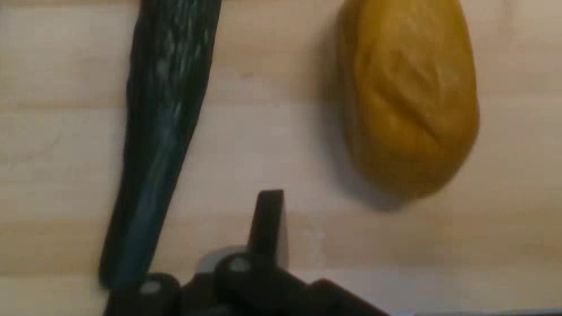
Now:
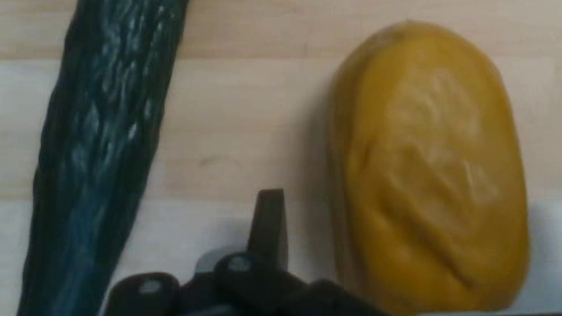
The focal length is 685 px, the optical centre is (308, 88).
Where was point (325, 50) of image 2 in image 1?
out of view
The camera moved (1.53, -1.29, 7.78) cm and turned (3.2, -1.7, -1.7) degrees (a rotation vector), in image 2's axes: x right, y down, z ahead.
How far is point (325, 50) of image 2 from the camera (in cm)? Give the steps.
Match in image 1: out of view, so can't triangulate
Depth ≈ 23.1 cm
